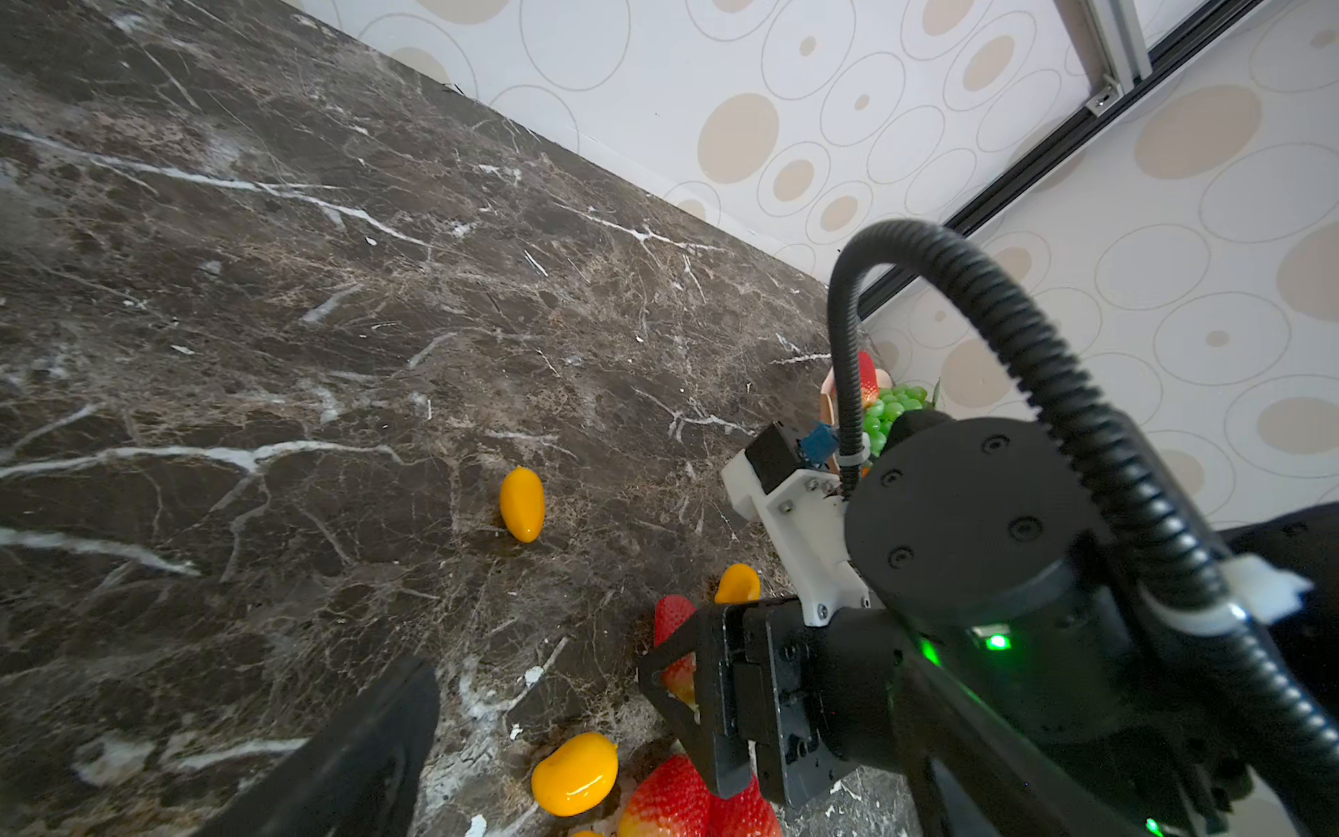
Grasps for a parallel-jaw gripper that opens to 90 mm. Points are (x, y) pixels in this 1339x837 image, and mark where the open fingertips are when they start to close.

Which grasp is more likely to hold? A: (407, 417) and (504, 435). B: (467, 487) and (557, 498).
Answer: B

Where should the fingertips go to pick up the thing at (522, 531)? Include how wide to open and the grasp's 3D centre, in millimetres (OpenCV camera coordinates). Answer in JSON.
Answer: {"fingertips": [[474, 510], [551, 515]], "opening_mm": 44, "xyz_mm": [-84, 50, 262]}

